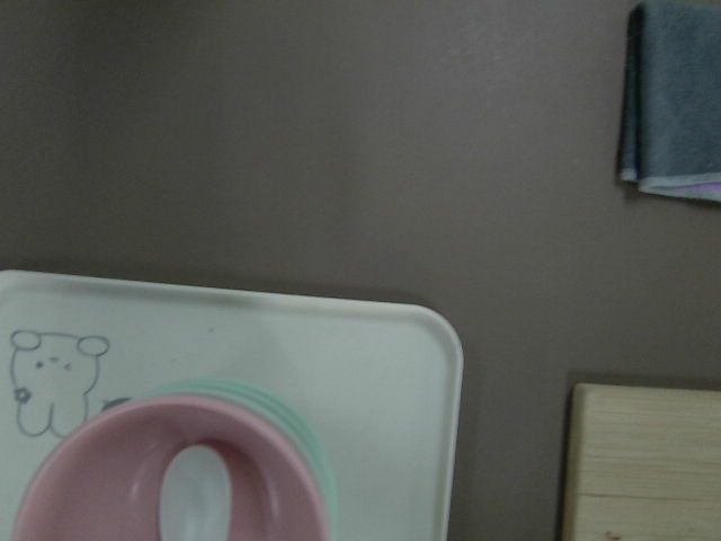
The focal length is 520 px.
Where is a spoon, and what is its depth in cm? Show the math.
Location: (196, 496)
Opposite edges: (160, 493), (230, 493)
Size in the image = 230 - 160 = 70 px
Real size ≈ 3.7 cm
Depth = focal length × real size / size in the image = 520 × 3.7 / 70 = 27.5 cm
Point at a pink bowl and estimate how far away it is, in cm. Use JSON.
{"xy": [94, 490], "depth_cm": 24.0}
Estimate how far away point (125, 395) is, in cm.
31.2
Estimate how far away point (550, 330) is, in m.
0.330
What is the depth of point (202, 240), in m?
0.320
